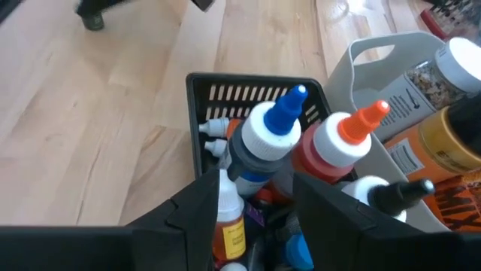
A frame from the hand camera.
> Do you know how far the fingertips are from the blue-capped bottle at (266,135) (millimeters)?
20 mm in a straight line.
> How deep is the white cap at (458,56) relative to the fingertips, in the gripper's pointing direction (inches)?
3.6 in more.
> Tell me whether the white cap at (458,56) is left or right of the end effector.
I'd say right.
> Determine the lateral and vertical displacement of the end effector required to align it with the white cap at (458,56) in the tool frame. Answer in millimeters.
Move the gripper 151 mm right and 49 mm up.
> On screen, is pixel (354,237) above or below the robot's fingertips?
In the camera image, pixel (354,237) is below the robot's fingertips.
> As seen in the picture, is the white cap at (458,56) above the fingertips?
Yes.
